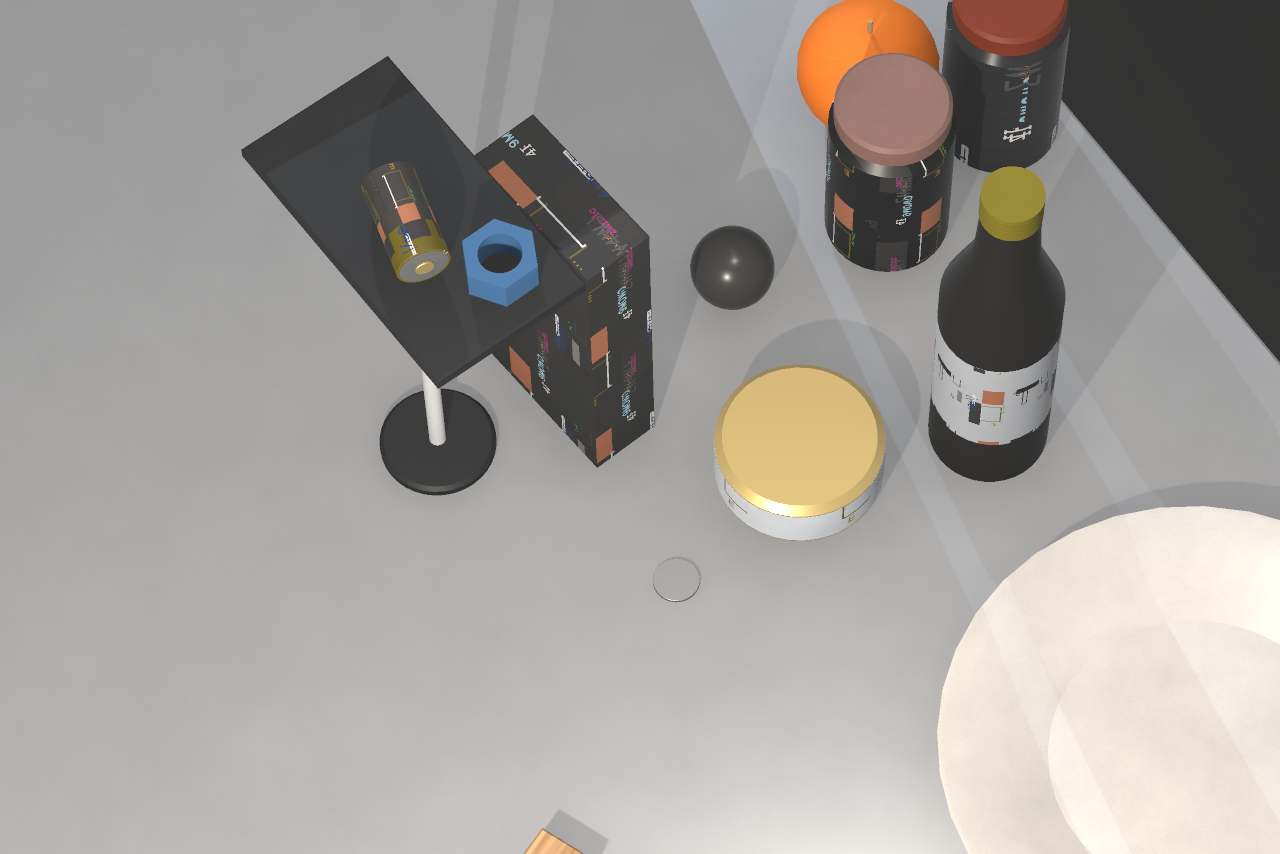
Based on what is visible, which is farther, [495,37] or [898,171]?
[495,37]

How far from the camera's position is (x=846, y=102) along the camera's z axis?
2317mm

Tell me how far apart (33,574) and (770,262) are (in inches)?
15.75

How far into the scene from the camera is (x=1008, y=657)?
2.292 m

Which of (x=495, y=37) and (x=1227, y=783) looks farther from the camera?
(x=495, y=37)

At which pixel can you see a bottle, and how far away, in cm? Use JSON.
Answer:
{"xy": [997, 337], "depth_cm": 222.6}

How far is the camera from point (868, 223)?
2363mm

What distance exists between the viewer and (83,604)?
7.641 feet

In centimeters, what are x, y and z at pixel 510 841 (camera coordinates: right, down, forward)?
(-6.2, 19.9, 226.7)

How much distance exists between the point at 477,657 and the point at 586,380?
0.148 meters

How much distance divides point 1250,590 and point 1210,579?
20 mm

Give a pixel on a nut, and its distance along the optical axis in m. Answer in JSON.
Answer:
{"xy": [494, 243], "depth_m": 2.146}

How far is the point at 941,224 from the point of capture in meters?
2.389

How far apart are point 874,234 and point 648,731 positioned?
281 millimetres

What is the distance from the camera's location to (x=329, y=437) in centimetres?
237.0

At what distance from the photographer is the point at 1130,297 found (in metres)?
2.401

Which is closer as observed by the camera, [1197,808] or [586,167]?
[1197,808]

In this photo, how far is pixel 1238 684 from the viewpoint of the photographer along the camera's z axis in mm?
2295

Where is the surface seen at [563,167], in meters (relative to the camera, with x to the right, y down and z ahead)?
(-0.036, -0.122, 2.218)
